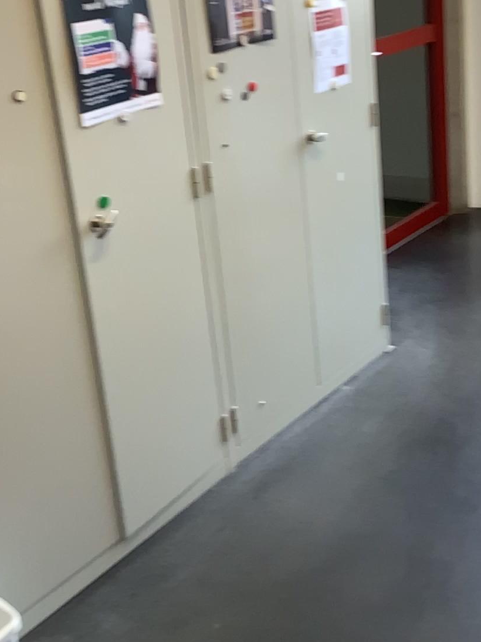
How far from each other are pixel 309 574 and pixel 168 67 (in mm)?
1407

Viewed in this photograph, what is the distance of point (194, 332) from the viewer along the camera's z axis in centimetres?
283

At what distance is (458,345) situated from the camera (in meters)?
3.69

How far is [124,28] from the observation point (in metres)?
2.36

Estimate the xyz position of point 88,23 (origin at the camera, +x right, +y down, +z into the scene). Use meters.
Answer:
(-0.38, -0.73, 2.26)

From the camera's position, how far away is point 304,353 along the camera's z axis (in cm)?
337

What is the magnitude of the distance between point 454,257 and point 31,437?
9.15ft

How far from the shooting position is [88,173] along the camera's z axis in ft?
7.71

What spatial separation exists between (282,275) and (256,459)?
619 millimetres

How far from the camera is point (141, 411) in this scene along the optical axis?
2.68 metres

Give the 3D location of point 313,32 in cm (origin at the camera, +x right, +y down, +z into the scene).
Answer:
(25, -97, 306)

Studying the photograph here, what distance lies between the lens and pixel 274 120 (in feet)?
9.81

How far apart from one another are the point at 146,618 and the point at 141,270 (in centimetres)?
89

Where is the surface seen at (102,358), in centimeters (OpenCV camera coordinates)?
(-37, 10, 250)

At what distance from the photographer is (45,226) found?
2270mm

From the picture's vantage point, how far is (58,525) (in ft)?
8.14
